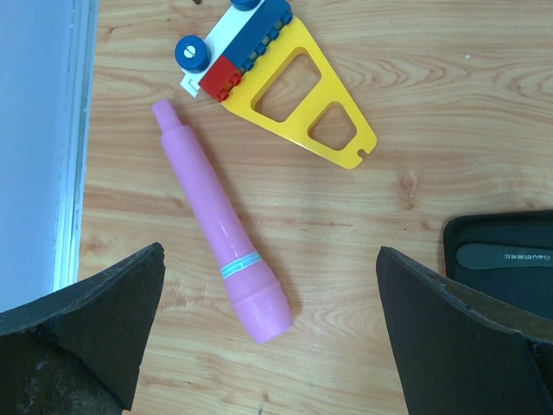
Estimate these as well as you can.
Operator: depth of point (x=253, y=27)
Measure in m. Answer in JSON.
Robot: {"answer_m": 0.300}
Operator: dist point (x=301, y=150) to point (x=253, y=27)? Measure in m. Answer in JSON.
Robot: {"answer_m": 0.108}
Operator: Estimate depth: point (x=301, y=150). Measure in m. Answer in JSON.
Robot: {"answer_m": 0.333}
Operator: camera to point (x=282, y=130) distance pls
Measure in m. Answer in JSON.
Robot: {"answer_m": 0.317}
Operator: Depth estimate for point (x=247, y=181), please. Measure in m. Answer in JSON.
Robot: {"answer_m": 0.345}
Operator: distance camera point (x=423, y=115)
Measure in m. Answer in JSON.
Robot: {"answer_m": 0.308}
